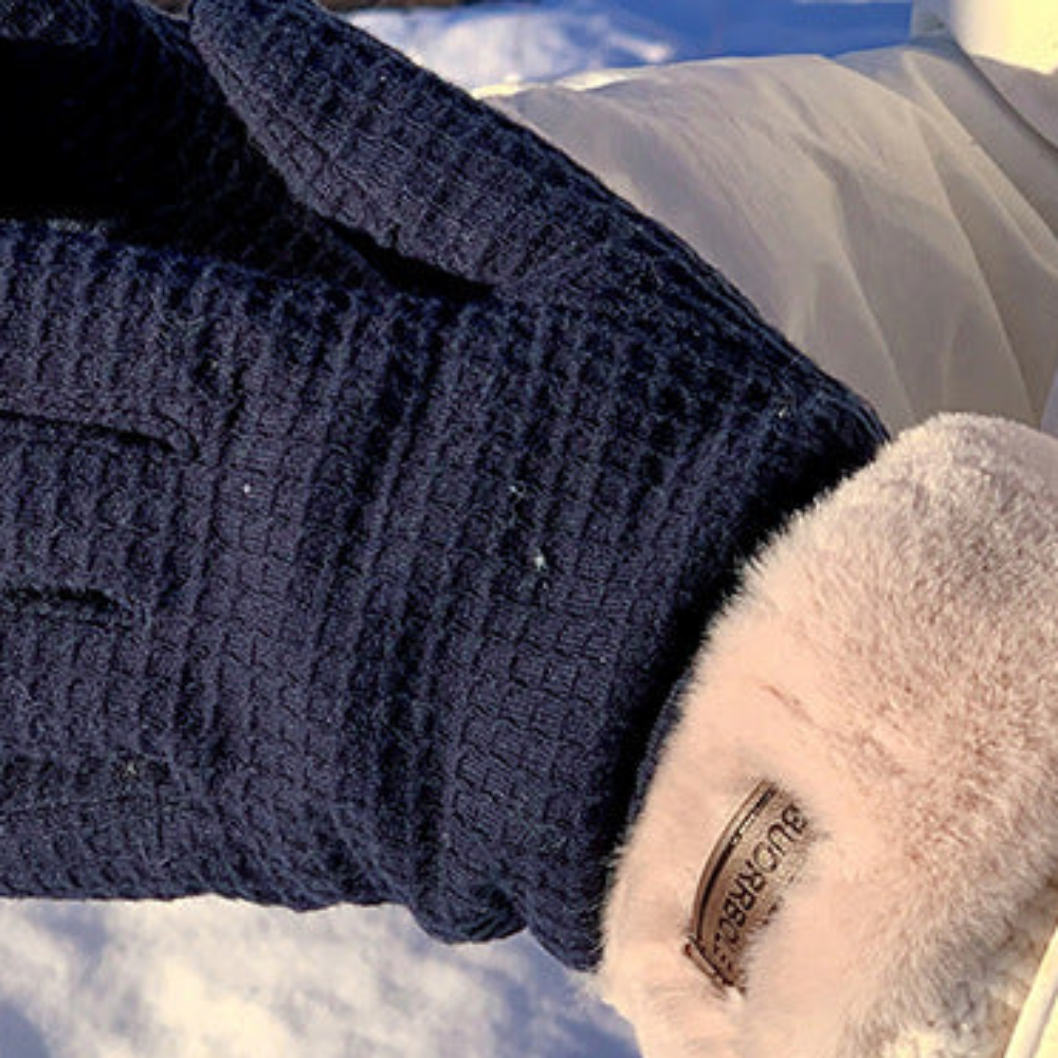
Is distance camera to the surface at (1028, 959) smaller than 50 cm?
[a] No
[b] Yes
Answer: [b]
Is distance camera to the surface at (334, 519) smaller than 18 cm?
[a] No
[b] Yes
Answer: [a]
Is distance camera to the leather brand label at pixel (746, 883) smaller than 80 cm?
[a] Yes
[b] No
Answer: [a]
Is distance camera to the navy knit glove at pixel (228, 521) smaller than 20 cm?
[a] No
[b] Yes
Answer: [a]
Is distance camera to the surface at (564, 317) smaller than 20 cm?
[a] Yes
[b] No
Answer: [b]
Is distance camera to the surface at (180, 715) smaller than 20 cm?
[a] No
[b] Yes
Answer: [a]
